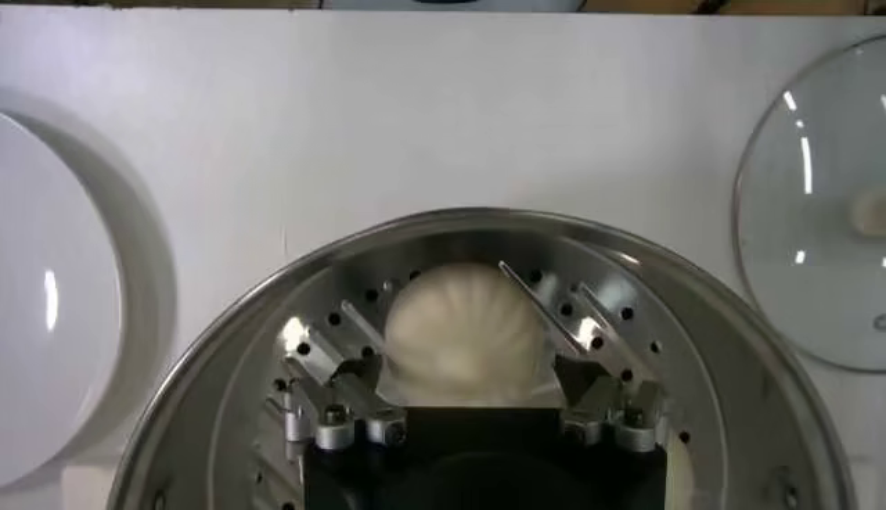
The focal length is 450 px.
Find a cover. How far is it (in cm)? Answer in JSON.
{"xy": [817, 222], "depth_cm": 39.0}
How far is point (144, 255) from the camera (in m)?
0.37
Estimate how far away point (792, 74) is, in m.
0.38
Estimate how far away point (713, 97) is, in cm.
38.0
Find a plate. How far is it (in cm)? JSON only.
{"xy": [56, 348], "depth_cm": 36.8}
